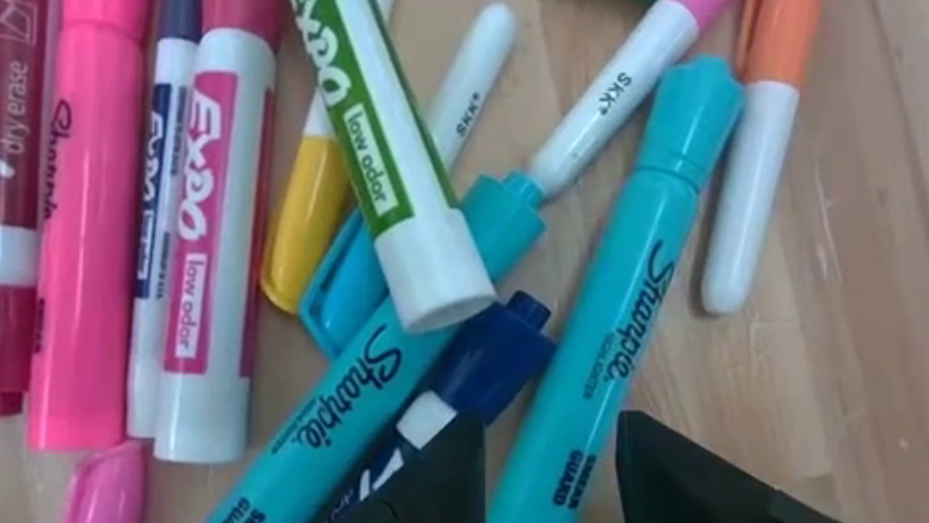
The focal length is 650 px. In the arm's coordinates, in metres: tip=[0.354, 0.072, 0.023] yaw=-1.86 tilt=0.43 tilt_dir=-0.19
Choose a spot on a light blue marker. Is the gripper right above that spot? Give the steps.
Light blue marker: at (617, 339)
Going straight down, the gripper lands at: (547, 422)
Gap right in the image: about 0.014 m
Gap up in the image: about 0.017 m
Image right, in the arm's axes = (cos(yaw), sin(yaw)) = (cos(-1.86), sin(-1.86)) = (-0.285, -0.958)
Image up, in the arm's axes = (-sin(yaw), cos(yaw)) = (0.958, -0.285)
Move = gap right * image right + gap up * image up = 0.014 * (-0.285, -0.958) + 0.017 * (0.958, -0.285) = (0.012, -0.018) m
Target = tip + move = (0.354, 0.072) + (0.012, -0.018) = (0.366, 0.054) m
Length of the move = sqrt(0.012^2 + (-0.018)^2) = 0.022 m
Lined up (within 0.02 m)? 0.022 >= 0.02, so no
